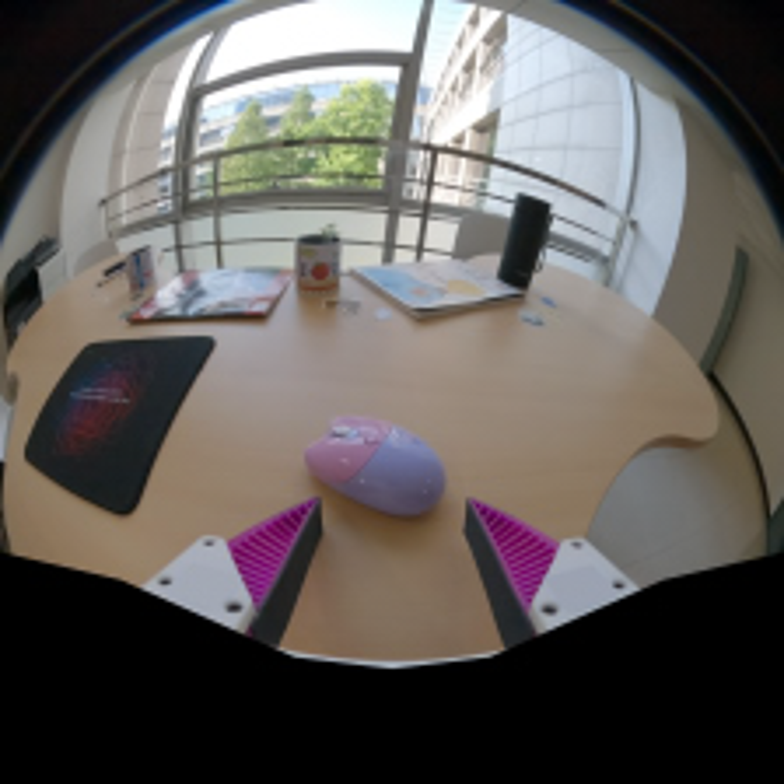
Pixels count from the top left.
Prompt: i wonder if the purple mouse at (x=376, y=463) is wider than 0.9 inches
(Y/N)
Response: Y

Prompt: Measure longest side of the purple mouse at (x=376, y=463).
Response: That's around 3.4 inches.

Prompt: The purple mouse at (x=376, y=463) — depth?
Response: About 7.7 inches.

